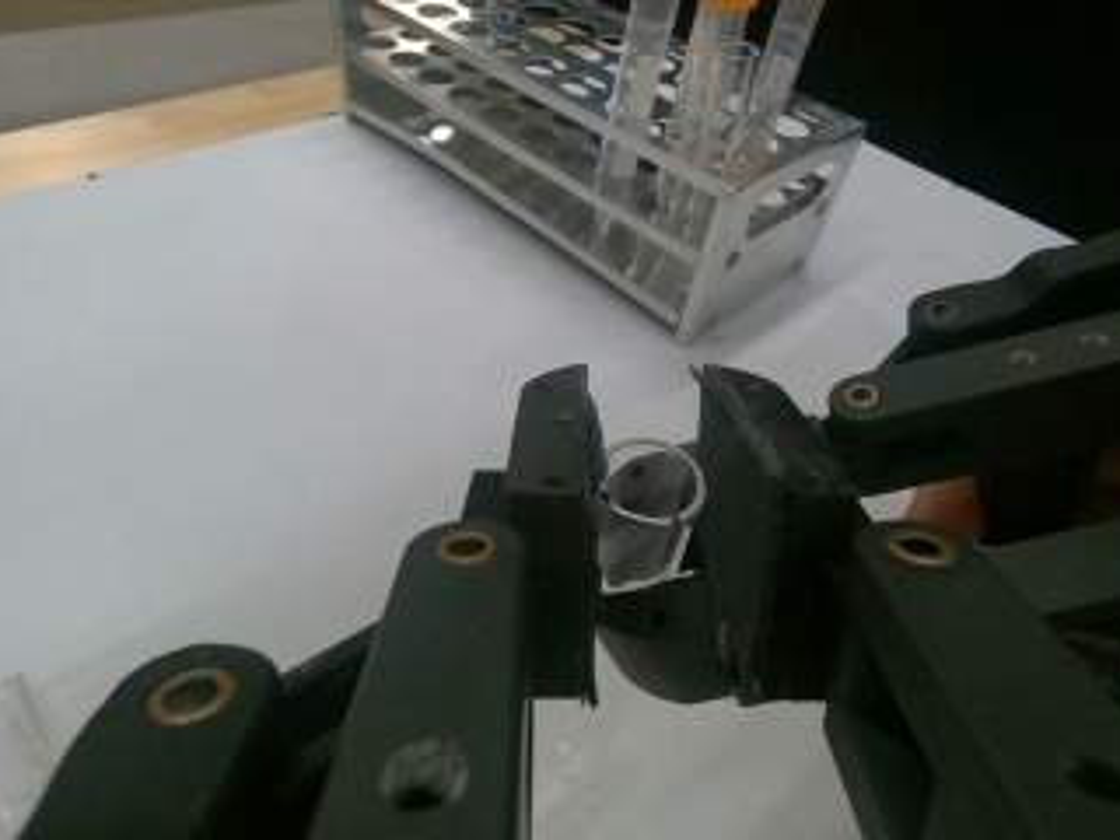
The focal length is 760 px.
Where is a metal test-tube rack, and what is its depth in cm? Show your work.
Pixel: (449, 103)
Opposite edges: (345, 42), (808, 249)
Size in pixels = sqrt((808 - 345)^2 + (249 - 42)^2) = 507 px
Physical size: about 25.2 cm
Distance = focal length * physical size / size in pixels = 760 * 25.2 / 507 = 37.8 cm
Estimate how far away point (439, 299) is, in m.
0.318
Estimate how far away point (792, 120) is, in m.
0.313
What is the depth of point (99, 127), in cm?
42.0
